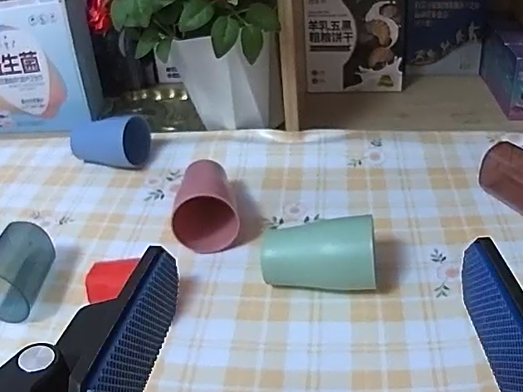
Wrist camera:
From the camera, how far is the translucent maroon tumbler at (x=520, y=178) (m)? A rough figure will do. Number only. 0.54
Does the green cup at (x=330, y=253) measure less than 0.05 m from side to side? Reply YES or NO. NO
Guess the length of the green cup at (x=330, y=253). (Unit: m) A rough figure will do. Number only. 0.10
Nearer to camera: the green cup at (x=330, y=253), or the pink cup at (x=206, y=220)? green cup
